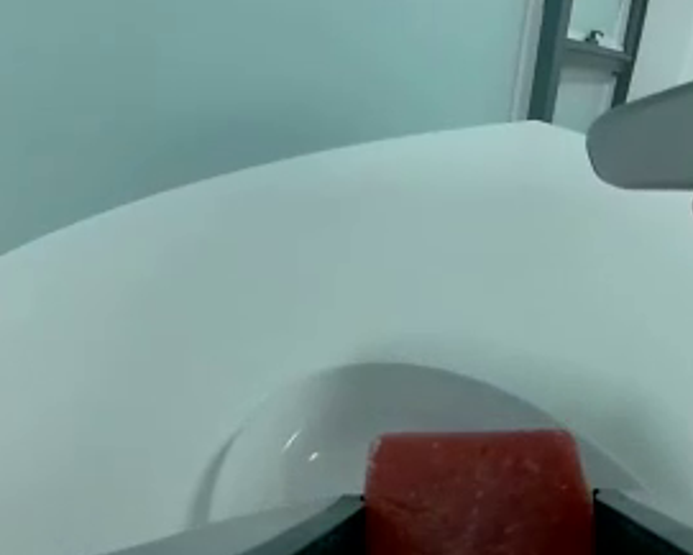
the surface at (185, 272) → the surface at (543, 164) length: 15.5 inches
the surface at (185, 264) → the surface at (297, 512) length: 8.9 inches
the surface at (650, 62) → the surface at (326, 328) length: 80.2 inches
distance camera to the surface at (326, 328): 8.7 inches
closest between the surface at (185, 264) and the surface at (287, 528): the surface at (287, 528)
